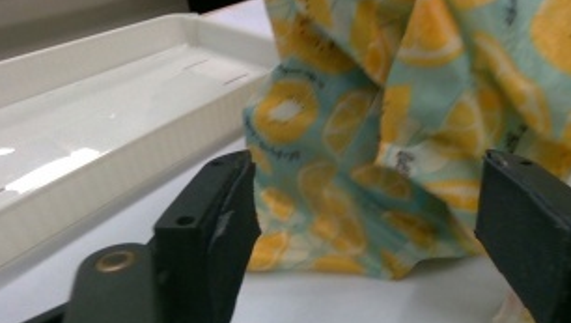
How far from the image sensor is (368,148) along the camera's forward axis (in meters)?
0.205

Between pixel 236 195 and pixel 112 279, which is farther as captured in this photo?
pixel 236 195

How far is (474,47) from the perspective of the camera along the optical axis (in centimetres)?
14.3

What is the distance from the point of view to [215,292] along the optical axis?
79 millimetres

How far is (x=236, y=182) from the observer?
0.093m

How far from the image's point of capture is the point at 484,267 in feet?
0.708

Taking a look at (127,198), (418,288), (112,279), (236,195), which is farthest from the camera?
(127,198)

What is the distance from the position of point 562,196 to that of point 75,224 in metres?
0.270

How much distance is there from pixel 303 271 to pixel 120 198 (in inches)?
5.45

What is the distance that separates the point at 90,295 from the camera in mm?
65

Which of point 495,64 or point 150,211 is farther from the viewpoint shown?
point 150,211

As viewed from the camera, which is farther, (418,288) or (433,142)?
(418,288)

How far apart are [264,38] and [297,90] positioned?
0.719 feet

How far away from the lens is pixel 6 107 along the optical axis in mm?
396

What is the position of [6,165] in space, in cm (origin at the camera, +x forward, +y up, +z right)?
(32.6, -0.3, -20.8)

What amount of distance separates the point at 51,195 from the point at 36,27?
1519 millimetres

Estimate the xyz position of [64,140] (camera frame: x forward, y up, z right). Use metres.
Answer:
(0.348, 0.017, -0.178)

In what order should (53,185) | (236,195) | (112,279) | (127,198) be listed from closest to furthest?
(112,279) → (236,195) → (53,185) → (127,198)

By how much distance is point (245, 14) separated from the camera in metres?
0.594

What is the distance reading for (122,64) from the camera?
0.463 m

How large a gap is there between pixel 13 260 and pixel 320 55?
0.209 m

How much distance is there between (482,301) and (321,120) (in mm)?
127

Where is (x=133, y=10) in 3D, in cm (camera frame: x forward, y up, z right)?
(174.8, 63.3, -62.9)
